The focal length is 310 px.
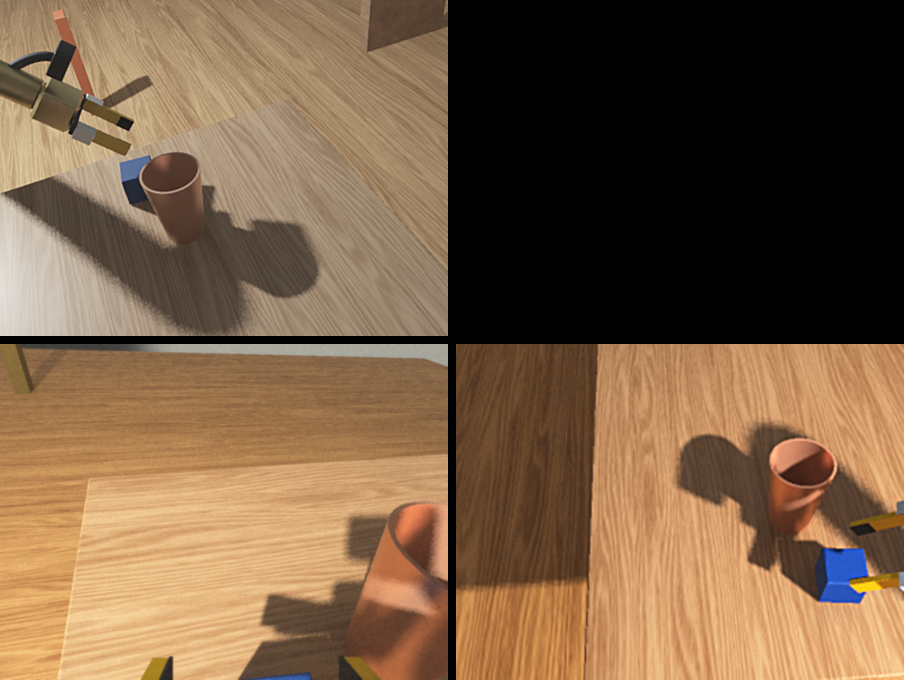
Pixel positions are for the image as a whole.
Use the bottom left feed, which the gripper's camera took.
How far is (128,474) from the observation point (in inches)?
68.01

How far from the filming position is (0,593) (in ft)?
3.538

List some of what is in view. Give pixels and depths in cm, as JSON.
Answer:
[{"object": "cup", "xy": [406, 598], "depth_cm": 15.7}]

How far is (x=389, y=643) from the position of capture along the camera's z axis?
0.181m

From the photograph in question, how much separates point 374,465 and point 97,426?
211.5 cm

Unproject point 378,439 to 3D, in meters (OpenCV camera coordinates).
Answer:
(1.194, -0.566, 2.372)

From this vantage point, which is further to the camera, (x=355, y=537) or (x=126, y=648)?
(x=355, y=537)

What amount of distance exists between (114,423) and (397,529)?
7.620 ft

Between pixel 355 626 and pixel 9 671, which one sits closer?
pixel 355 626

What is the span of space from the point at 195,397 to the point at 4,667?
245.6 centimetres

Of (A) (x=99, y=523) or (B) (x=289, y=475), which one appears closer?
(A) (x=99, y=523)

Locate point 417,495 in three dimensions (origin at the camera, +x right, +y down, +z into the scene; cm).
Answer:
(25.9, -2.3, 41.1)

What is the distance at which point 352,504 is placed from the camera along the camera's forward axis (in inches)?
15.03

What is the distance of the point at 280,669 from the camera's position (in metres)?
0.217

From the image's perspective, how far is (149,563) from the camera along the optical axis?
28.4cm

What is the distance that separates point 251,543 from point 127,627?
0.465 ft

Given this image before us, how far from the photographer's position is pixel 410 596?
155 millimetres

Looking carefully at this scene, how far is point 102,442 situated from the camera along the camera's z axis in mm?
2001
